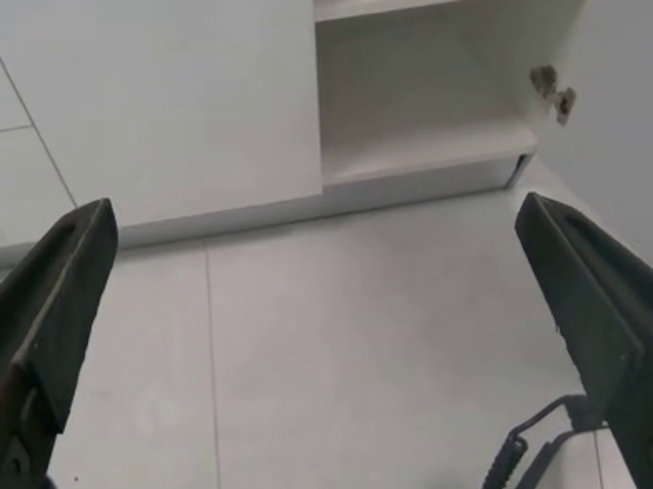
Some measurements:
Prompt: Camera distance of the spot at pixel (598, 208), in cm? Number only.
Response: 83.9

Prompt: Camera distance of the spot at pixel (445, 132), in cm? Number only.
Response: 97.3

Prompt: Camera distance of the spot at pixel (408, 55), in cm? Number only.
Response: 113.3

Prompt: Camera distance of the spot at pixel (503, 208), in cm? Number only.
Response: 103.2

Prompt: Camera distance of the spot at pixel (585, 17), in cm? Number only.
Response: 76.9

Prompt: Camera distance of the spot at pixel (304, 454), in cm? Number only.
Response: 74.1

Prompt: What distance is the spot at pixel (440, 173) from the camera at, in cm? Number only.
Response: 100.3

